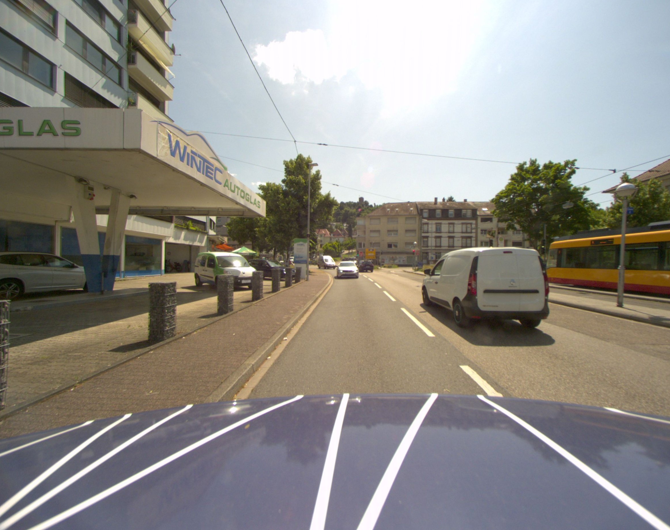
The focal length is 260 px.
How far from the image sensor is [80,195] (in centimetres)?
877

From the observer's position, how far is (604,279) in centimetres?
1300

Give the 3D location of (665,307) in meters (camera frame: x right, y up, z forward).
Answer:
(11.94, -1.53, 8.86)

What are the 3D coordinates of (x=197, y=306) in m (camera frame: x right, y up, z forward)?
(-4.50, -1.36, 8.82)

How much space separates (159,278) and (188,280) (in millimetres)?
3130

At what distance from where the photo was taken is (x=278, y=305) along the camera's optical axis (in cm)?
929

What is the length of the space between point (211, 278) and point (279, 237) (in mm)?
17193

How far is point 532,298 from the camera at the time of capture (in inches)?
178

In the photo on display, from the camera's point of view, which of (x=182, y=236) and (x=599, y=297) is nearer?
(x=599, y=297)

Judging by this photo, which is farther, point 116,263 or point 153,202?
point 153,202

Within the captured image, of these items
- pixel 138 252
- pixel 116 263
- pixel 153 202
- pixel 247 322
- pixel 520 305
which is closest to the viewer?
pixel 520 305

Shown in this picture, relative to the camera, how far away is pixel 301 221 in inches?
1209

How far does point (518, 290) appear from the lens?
454 cm

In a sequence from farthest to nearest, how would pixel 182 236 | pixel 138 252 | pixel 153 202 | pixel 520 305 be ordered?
pixel 138 252 > pixel 182 236 > pixel 153 202 > pixel 520 305

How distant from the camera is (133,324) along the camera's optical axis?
6341mm

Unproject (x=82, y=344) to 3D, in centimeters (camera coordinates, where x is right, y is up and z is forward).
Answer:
(-454, -142, 496)

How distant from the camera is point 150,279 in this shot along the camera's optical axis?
61.1ft

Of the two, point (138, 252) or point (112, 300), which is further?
point (138, 252)

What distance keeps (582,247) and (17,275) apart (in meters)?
25.1

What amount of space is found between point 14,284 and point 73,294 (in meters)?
2.83

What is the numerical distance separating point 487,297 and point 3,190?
1612cm

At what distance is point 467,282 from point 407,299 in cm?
545

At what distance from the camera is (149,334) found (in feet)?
18.4
